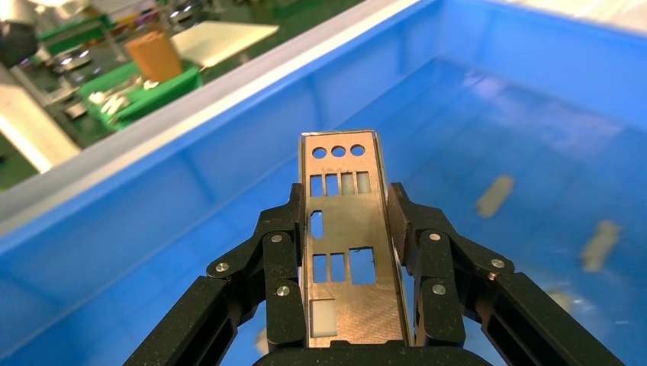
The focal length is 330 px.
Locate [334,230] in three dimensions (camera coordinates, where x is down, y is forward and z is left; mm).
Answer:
(21, 160, -5)

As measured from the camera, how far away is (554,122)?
0.319m

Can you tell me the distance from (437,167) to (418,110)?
0.298ft

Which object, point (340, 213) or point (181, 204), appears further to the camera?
point (181, 204)

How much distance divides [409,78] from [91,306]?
0.397m

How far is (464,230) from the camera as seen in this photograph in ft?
0.839

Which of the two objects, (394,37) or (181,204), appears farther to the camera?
(394,37)

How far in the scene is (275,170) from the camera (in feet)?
1.076

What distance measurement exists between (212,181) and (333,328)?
191mm

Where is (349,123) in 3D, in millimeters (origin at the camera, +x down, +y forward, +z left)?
(-71, 368, -28)

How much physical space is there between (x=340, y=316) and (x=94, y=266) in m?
0.214

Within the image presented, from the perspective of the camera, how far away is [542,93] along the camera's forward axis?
34.7 centimetres

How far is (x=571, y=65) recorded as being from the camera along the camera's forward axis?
0.309 metres

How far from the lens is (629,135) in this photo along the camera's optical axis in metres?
0.293

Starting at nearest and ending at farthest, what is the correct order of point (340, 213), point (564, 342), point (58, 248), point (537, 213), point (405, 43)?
point (564, 342)
point (340, 213)
point (58, 248)
point (537, 213)
point (405, 43)

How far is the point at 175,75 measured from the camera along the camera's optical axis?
1.576m

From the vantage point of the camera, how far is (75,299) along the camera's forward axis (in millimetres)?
253
